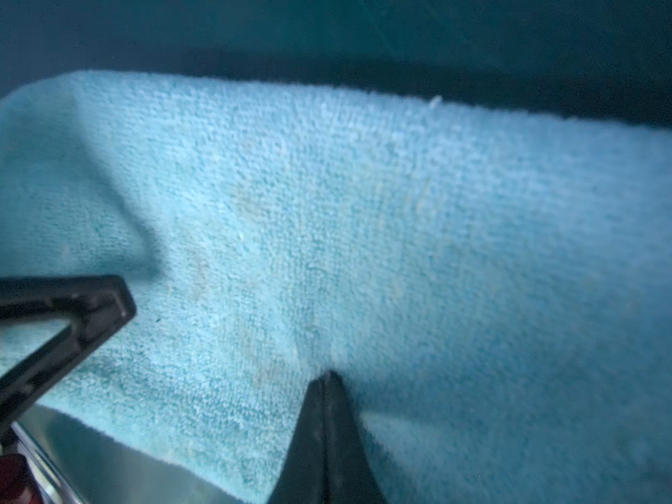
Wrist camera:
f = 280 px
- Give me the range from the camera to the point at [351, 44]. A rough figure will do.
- 68mm
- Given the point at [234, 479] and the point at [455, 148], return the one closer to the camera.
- The point at [455, 148]
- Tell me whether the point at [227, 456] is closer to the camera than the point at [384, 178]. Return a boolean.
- False
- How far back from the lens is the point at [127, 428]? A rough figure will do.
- 104mm
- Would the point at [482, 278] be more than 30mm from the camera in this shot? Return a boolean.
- True
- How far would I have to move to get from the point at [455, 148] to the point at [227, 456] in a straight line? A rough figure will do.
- 112mm
